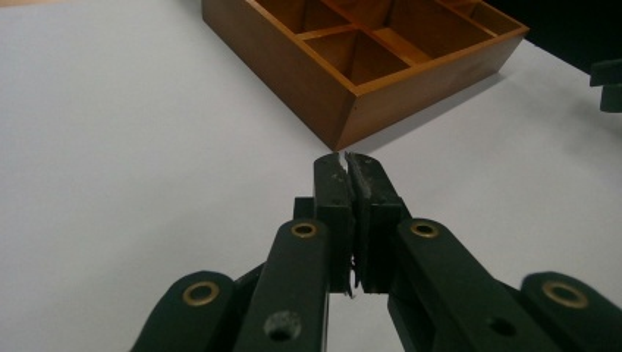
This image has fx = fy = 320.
Measured in 3D, the distance from point (471, 170) to point (122, 244) is 23.6 cm.
The depth of point (471, 170) is 24.2 cm.
Comparing point (505, 264) with point (339, 33), the nearer to the camera is point (505, 264).
In camera coordinates, point (471, 156) has a depth of 25.4 cm.
The depth of point (122, 244) is 16.0 cm.
Between point (471, 156) and point (505, 264), the distance is 9.2 cm.
